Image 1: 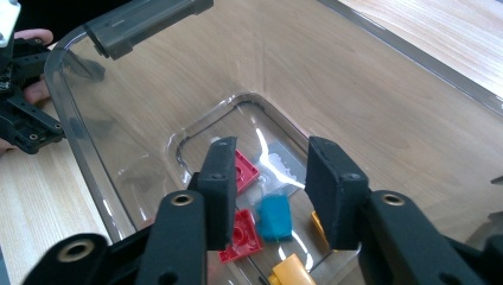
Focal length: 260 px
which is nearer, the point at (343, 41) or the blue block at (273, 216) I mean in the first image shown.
The point at (343, 41).
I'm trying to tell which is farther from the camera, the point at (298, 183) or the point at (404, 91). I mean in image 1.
The point at (298, 183).
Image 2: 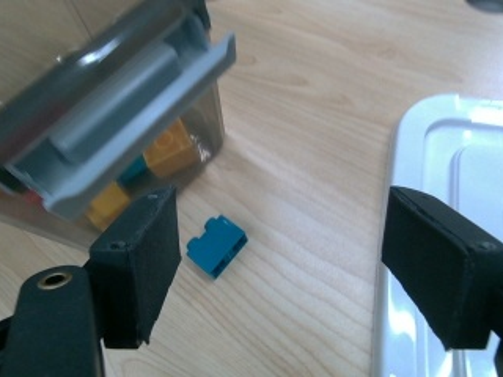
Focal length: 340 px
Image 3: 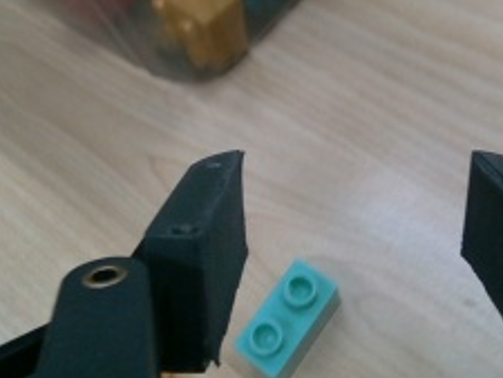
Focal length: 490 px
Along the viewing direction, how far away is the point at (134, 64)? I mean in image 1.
21.1 cm.
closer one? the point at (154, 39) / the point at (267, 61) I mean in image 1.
The point at (154, 39).
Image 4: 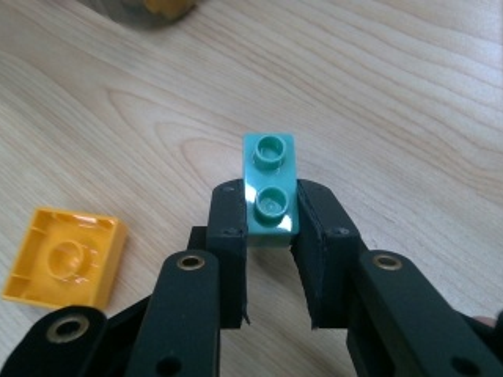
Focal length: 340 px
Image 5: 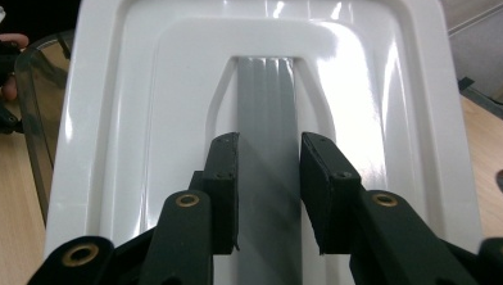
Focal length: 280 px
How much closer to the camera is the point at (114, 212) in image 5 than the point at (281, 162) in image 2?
11.5 cm.
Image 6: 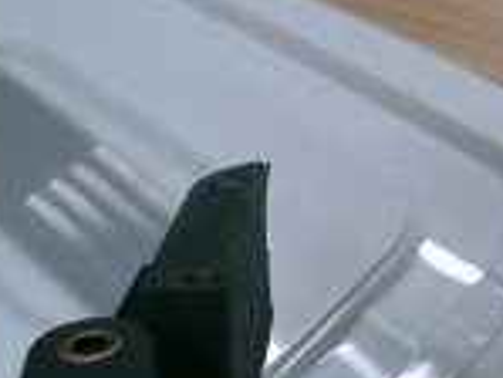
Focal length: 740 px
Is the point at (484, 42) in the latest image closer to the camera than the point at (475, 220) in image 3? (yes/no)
No.
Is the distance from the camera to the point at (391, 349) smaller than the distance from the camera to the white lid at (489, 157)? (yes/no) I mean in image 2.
Yes.
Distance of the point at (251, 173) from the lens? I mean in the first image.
22.9 cm.
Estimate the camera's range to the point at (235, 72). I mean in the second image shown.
28.0 cm.
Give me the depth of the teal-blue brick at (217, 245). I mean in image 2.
19.5 cm.
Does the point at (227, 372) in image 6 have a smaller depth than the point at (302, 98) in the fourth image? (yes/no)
Yes.
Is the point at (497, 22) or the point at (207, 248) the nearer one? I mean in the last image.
The point at (207, 248).
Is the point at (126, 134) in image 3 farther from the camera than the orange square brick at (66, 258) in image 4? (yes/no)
Yes.
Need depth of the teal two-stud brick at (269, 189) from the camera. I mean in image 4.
8.9 cm.
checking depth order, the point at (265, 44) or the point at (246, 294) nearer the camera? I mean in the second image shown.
The point at (246, 294).
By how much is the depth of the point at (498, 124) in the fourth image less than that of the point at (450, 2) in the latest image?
30.2 cm.
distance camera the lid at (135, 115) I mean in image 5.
14.3 cm.
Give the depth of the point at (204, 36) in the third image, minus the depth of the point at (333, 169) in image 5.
10.9 cm.
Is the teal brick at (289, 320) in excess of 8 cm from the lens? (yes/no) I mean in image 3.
Yes.
